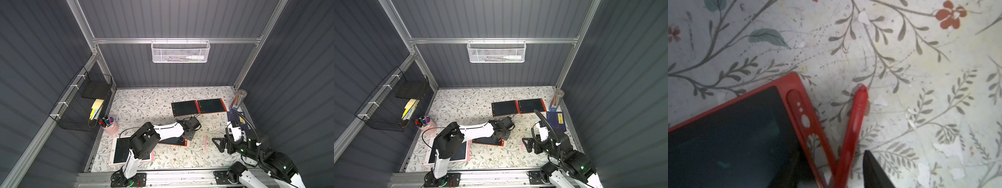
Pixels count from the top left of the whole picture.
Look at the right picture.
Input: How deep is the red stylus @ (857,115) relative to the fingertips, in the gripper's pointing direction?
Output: 1.4 cm
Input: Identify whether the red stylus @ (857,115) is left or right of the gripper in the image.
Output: Right
